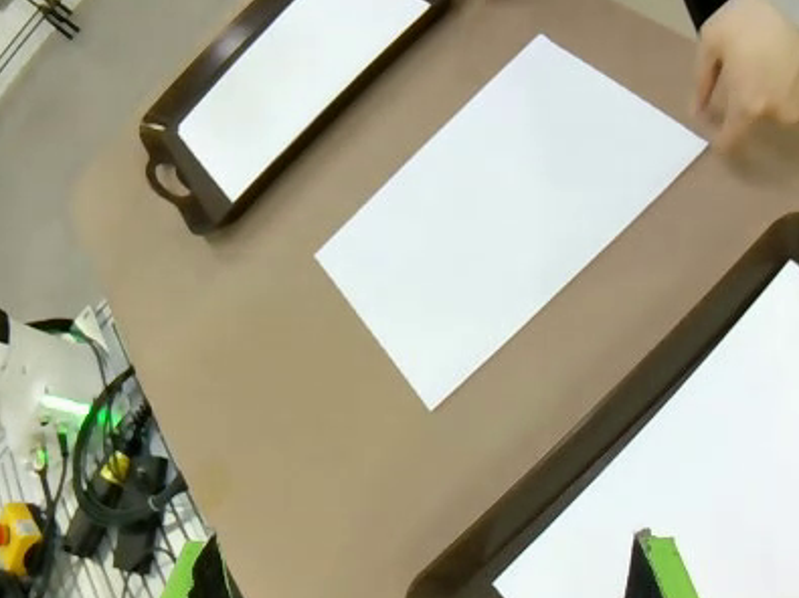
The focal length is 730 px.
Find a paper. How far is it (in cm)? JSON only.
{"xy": [553, 156], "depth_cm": 58.1}
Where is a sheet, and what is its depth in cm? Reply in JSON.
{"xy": [350, 13], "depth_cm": 78.0}
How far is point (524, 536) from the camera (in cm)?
47.5
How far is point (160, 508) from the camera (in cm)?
81.2
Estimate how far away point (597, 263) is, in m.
0.53
